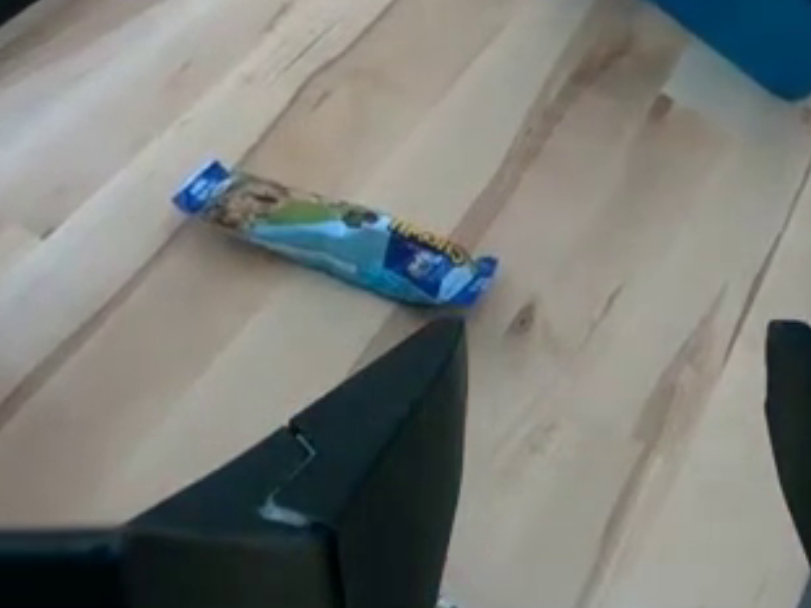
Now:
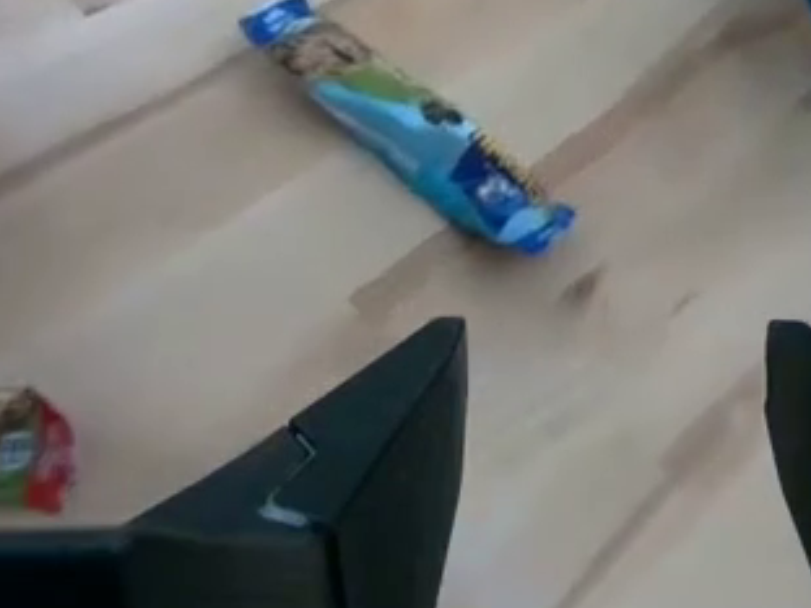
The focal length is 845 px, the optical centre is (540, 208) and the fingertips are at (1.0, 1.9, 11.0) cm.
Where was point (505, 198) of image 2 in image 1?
[433, 267]
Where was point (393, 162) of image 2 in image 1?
[334, 270]
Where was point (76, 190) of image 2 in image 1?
[80, 383]
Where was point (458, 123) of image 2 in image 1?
[376, 220]
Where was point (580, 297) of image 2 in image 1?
[524, 325]
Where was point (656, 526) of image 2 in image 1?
[645, 490]
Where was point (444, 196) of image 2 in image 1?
[385, 283]
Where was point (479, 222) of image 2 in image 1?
[420, 293]
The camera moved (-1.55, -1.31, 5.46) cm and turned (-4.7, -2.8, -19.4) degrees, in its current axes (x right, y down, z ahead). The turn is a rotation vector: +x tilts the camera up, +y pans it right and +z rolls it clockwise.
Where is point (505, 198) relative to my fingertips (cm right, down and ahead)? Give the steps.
Same point in image 1: (433, 267)
Lens distortion: small
With the camera's turn undone = (433, 267) rotated by (4.7, 2.8, 19.4) degrees = (472, 167)
Disparity in x = 472 − 505 = -33 px
Pixels from centre = 472 − 540 = -68 px
Depth = (focal length × move right − pixels from centre × move ahead) ÷ disparity = (845 × (-1.55) − (-68) × 5.46) ÷ (-33) = (-1309.75 − (-371.28)) ÷ (-33) = -938.47 ÷ (-33) = 28.4 cm
Right of the camera = (x − centre x) × depth ÷ focal length = (505 − 540) × 28.4 ÷ 845 = -1.2 cm
Down from the camera = (y − centre y) × depth ÷ focal length = (198 − 208) × 28.4 ÷ 845 = -0.3 cm
Offset = (right, down, depth) − fingertips = (-1.2, -0.3, 28.4) − (1.0, 1.9, 11.0) = (-2.2, -2.2, 17.4) cm
Would the fingertips close on that exact spot? no
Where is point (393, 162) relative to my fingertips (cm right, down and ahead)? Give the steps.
Same point in image 1: (334, 270)
Lens distortion: small
With the camera's turn undone = (334, 270) rotated by (4.7, 2.8, 19.4) degrees = (379, 137)
Disparity in y = 137 − 162 = -25 px
Pixels from centre = 137 − 208 = -71 px
Depth = (focal length × move down − pixels from centre × move ahead) ÷ disparity = (845 × (-1.31) − (-71) × 5.46) ÷ (-25) = (-1106.95 − (-387.66)) ÷ (-25) = -719.29 ÷ (-25) = 28.8 cm
Right of the camera = (x − centre x) × depth ÷ focal length = (393 − 540) × 28.8 ÷ 845 = -5.0 cm
Down from the camera = (y − centre y) × depth ÷ focal length = (162 − 208) × 28.8 ÷ 845 = -1.6 cm
Offset = (right, down, depth) − fingertips = (-5.0, -1.6, 28.8) − (1.0, 1.9, 11.0) = (-6.0, -3.5, 17.8) cm
Would the fingertips close on that exact spot? no
